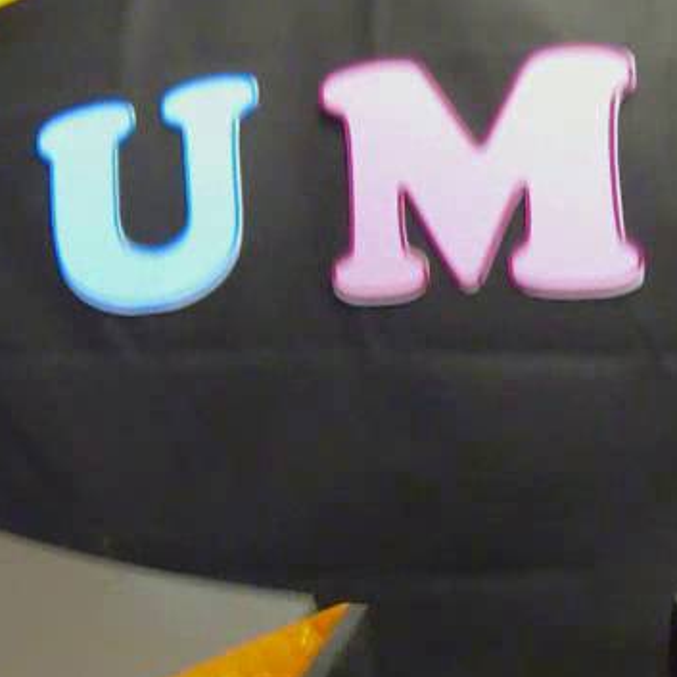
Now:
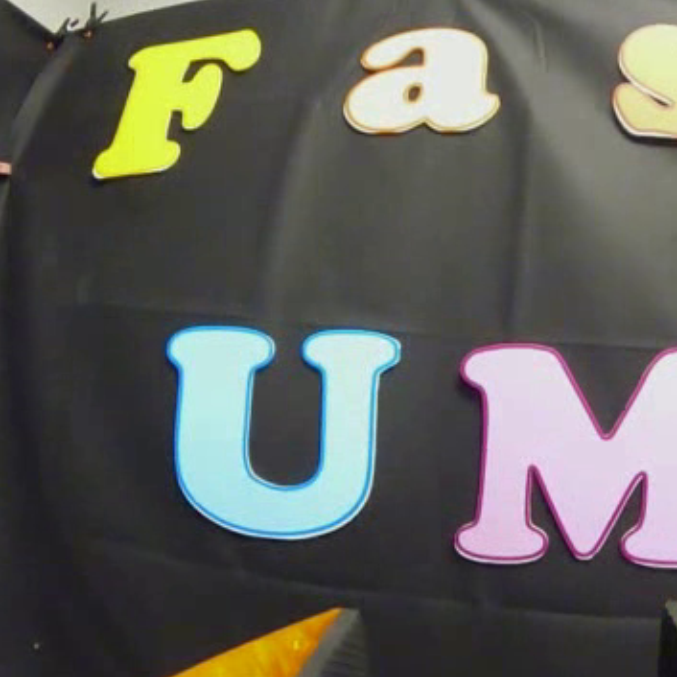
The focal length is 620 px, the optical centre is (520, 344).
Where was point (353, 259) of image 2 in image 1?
[208, 23]
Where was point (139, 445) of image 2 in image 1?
[22, 248]
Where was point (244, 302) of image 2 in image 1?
[105, 84]
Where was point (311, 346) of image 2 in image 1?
[169, 105]
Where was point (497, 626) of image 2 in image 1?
[389, 375]
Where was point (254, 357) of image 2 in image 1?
[116, 130]
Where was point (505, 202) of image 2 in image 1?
out of view
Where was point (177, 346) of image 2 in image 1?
[46, 139]
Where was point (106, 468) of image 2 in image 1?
[13, 284]
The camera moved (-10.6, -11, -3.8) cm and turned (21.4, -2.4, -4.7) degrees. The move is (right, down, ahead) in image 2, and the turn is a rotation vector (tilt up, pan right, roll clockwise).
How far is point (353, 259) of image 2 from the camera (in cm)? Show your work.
In image 1: (208, 23)
Lens distortion: too large to triangulate
Depth by eye ≈ 75.3 cm
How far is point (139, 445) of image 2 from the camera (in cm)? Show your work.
In image 1: (22, 248)
Lens distortion: too large to triangulate
Depth by eye ≈ 72.7 cm
